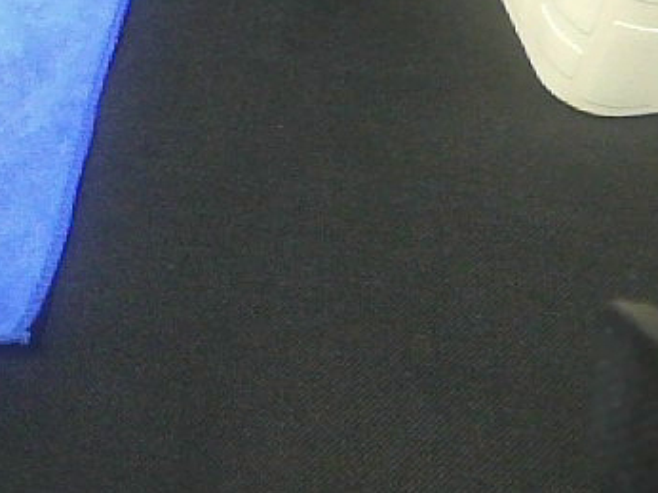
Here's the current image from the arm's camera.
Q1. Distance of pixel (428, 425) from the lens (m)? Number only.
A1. 0.372

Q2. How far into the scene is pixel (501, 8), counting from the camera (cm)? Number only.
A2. 48.9

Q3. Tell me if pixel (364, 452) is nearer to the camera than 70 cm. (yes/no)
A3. Yes.

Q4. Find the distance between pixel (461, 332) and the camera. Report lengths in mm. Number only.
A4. 393

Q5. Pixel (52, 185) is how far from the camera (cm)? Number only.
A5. 41.7

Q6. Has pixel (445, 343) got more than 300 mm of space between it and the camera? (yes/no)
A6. Yes.

